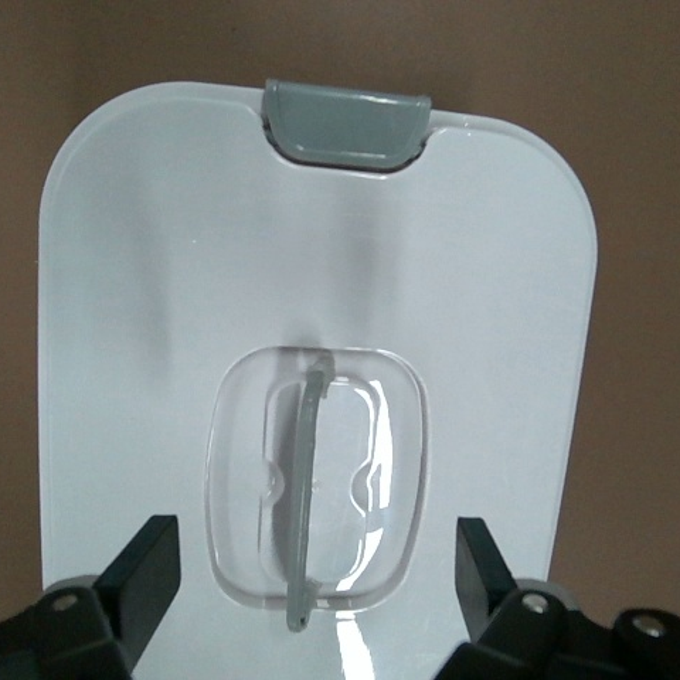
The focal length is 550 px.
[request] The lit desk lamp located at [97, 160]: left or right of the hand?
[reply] No lit desk lamp visible
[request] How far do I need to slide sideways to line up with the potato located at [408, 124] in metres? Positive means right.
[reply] No potato in view
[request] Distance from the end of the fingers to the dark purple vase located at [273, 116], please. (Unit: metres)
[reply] Not in this picture
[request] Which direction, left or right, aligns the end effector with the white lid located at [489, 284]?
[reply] right
